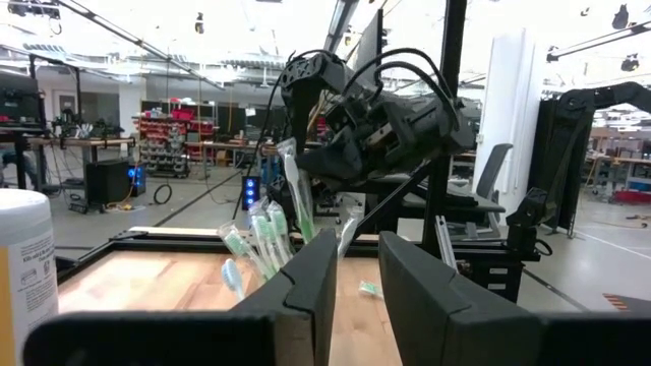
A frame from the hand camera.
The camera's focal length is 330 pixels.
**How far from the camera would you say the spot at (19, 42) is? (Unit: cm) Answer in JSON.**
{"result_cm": 414.5}

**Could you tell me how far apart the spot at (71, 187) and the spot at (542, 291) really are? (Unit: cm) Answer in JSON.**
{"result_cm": 453.1}

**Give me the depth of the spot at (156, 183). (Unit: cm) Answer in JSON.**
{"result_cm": 427.0}

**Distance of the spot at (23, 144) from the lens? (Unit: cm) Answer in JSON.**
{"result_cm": 315.3}

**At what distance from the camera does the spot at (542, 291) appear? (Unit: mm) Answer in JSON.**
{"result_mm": 2115}

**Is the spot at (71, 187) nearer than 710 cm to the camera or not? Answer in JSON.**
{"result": true}

